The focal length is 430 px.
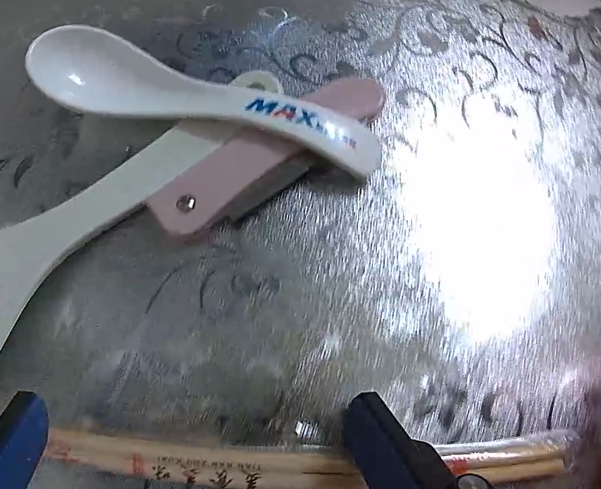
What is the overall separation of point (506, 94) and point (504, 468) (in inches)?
6.01

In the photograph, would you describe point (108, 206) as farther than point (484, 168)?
No

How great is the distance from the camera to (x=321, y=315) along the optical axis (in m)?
0.14

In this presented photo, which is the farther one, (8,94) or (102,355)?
(8,94)

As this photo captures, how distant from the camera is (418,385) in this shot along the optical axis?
0.428 ft

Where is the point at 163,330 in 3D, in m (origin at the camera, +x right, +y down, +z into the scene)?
(-0.044, 0.028, 0.132)

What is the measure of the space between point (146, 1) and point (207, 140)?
0.11 m

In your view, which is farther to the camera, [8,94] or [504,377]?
[8,94]

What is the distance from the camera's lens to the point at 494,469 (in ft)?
0.37

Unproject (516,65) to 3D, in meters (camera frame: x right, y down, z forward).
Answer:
(0.113, -0.089, 0.187)

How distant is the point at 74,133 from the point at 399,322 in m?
0.15

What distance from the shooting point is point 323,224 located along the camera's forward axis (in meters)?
0.15

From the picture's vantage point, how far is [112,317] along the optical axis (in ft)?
0.43

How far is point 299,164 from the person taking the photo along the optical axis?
15.0cm

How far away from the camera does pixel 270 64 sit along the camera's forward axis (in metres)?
0.18

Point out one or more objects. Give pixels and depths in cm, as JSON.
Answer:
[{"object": "bamboo chopsticks", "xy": [239, 464], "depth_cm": 11.0}, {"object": "white soup spoon", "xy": [182, 94], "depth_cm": 15.4}, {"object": "patterned metal counter", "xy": [513, 94], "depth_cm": 17.9}]

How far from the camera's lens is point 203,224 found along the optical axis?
5.43 inches

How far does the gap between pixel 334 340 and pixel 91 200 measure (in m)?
0.10
